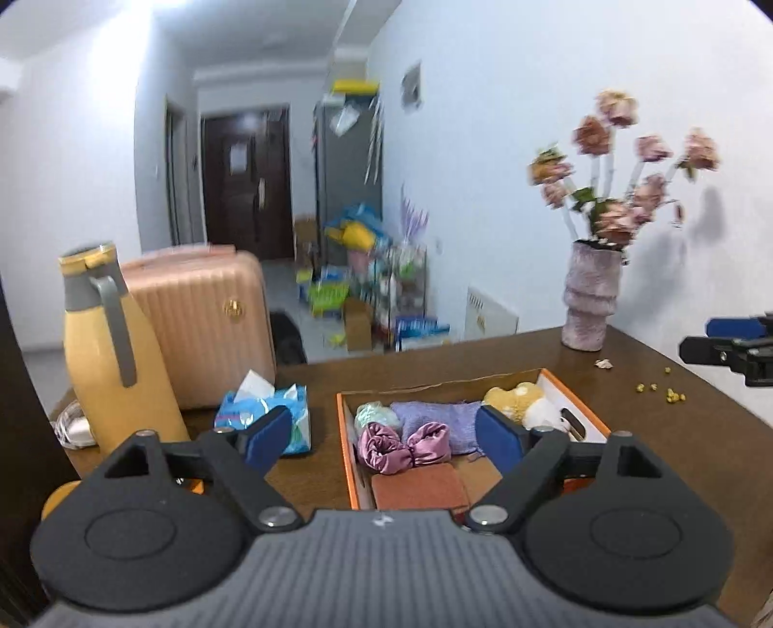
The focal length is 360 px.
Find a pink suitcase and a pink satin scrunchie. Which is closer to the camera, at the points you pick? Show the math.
Pink suitcase: pixel (202, 297), depth ≈ 47.6 cm
Pink satin scrunchie: pixel (382, 452), depth ≈ 40.6 cm
Depths: 40.6 < 47.6
Closer: pink satin scrunchie
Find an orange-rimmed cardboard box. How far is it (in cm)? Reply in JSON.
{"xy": [479, 476], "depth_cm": 42.6}
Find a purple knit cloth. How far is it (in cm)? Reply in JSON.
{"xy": [414, 415], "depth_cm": 48.0}
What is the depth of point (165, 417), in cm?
40.0
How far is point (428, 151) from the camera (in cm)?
200.2
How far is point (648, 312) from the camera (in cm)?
76.0
